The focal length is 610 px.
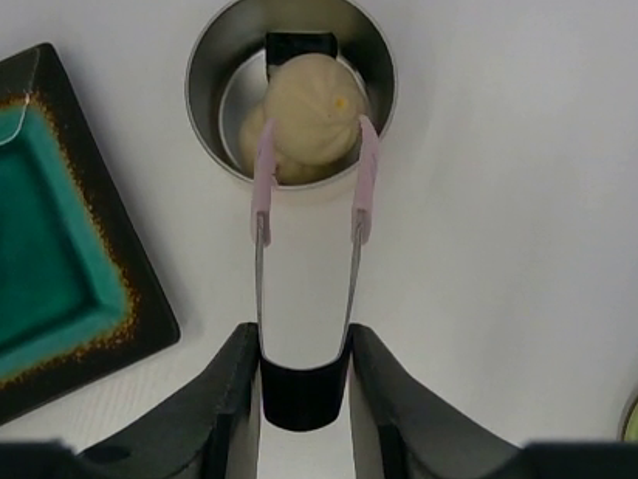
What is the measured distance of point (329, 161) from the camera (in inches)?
13.09

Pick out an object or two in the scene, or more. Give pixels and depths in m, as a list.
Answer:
- lunch box (211,59): 0.350 m
- beige dough ball (315,106): 0.326 m

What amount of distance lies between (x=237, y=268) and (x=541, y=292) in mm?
190

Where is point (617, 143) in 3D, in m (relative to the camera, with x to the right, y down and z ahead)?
(0.189, -0.061, 0.386)

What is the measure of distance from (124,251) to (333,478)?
18.7cm

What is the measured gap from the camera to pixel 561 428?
366 millimetres

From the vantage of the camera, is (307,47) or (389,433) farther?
(307,47)

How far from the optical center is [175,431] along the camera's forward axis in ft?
0.273

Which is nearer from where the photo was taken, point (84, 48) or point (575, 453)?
point (575, 453)

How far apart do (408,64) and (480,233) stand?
0.118 m

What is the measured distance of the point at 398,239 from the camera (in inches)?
15.03

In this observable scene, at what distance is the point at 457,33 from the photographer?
1.302ft

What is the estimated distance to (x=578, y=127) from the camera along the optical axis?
1.272ft

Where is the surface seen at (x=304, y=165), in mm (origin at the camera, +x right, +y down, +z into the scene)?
(-8, -41, 336)

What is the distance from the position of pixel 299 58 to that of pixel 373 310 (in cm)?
15.6

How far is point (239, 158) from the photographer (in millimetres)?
372

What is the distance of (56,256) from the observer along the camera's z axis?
0.375m

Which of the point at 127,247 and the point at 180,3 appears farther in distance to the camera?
the point at 180,3
